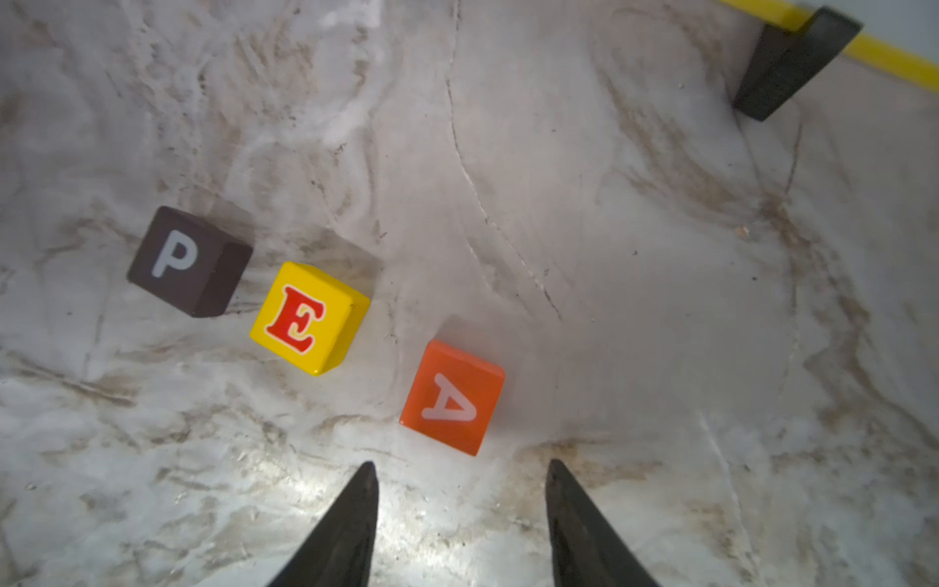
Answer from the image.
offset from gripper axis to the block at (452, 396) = Left by 4 millimeters, up by 5 millimeters
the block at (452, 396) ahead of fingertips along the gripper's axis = 26 millimeters
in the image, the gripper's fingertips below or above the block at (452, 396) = Below
